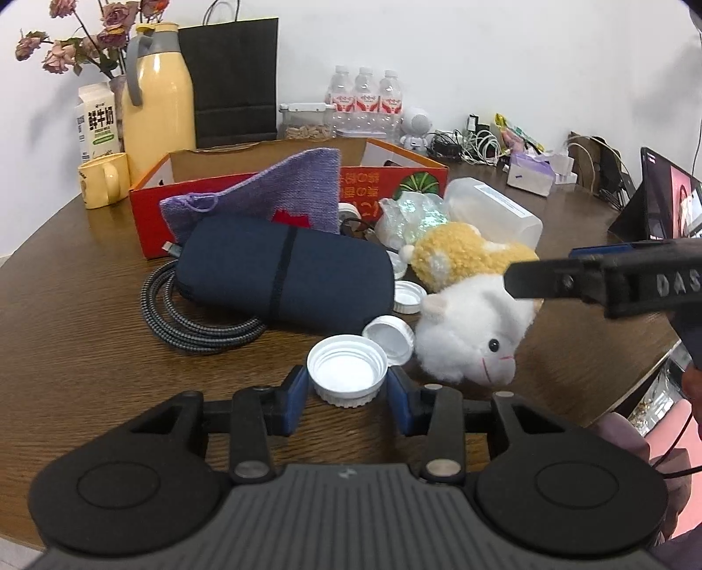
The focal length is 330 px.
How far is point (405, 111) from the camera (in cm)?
76.2
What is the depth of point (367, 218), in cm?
33.8
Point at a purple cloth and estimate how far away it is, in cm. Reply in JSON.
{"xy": [301, 187], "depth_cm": 25.5}
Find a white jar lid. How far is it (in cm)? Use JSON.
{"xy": [393, 335], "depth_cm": 17.9}
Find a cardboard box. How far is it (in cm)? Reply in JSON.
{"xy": [376, 169], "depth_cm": 31.0}
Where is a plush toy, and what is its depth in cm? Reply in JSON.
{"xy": [471, 327], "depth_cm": 15.8}
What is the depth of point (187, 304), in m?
0.228
